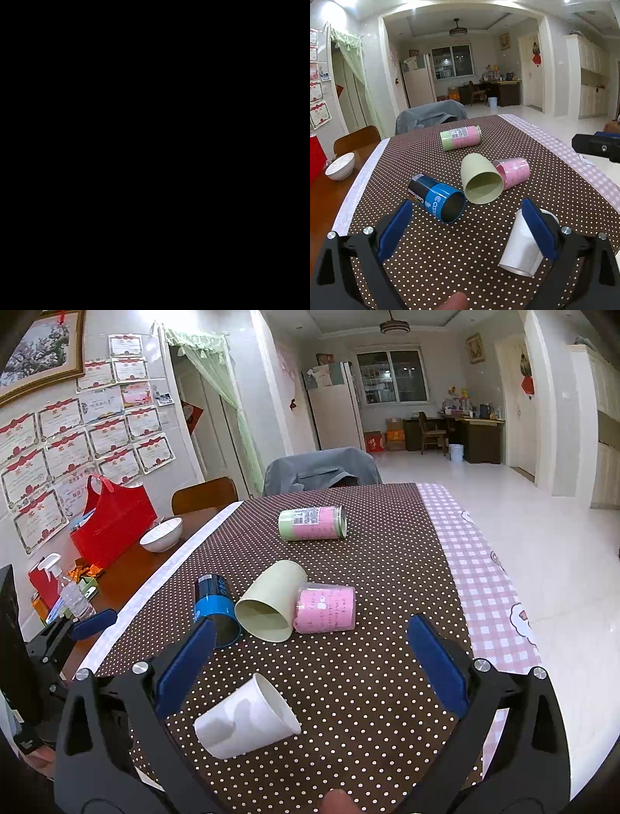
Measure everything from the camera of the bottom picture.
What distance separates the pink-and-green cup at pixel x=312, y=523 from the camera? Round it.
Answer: approx. 47 cm
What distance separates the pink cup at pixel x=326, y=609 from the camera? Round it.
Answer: approx. 27 cm
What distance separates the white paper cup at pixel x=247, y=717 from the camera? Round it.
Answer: approx. 15 cm
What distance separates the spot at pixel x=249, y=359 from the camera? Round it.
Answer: approx. 180 cm
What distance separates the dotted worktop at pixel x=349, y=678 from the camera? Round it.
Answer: approx. 24 cm
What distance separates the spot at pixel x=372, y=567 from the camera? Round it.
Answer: approx. 39 cm
